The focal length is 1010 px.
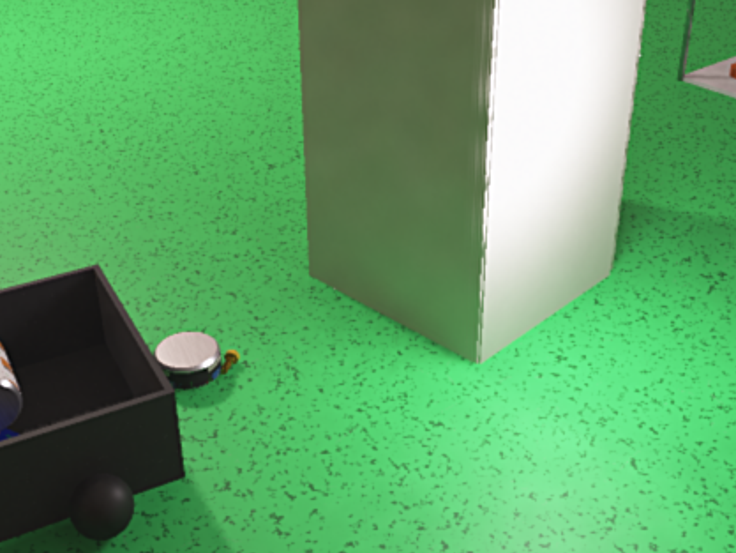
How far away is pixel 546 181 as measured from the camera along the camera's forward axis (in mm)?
1260

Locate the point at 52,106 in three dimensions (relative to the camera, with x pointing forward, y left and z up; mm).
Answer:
(2068, 664, 356)

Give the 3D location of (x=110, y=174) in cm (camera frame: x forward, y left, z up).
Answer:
(178.9, 46.5, 18.4)

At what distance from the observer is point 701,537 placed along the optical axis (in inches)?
41.64

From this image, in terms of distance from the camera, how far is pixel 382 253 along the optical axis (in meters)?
1.351

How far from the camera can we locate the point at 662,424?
1.205 meters

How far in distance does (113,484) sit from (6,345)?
0.339 meters

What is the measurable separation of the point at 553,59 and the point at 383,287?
15.27 inches

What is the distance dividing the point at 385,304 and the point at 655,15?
1.504 meters

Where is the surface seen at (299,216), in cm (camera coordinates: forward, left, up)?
(164.6, 11.3, 9.8)

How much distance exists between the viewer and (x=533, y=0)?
3.612 feet

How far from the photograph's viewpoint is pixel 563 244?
135.2 cm

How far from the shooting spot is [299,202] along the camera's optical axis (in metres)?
1.688

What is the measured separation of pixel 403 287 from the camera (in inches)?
53.05

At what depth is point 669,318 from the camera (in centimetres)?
139.0
